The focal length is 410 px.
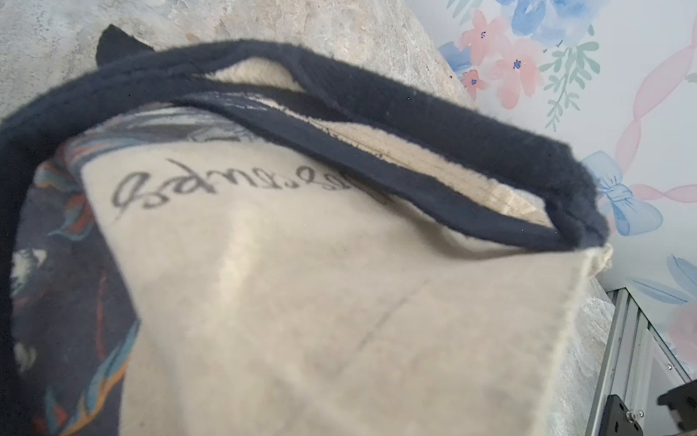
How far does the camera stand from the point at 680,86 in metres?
0.539

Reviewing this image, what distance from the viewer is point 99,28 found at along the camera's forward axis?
335 millimetres

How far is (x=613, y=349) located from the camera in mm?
598

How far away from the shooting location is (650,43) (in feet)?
1.762

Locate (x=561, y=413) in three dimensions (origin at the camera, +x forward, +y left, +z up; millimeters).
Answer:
(488, -252, -218)

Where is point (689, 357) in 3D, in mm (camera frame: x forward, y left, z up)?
(685, -560, -217)

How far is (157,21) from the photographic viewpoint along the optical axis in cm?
36.9

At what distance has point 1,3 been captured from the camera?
0.299m

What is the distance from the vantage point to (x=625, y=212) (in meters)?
0.640

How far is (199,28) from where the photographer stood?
1.285ft

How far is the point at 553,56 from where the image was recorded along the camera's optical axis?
0.601 m

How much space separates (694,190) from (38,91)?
0.748 m

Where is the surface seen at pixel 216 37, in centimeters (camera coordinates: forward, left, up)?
(39.9, 12.6, 15.9)

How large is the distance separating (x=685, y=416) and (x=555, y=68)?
1.544 feet

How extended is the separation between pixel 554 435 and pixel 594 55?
1.497 ft
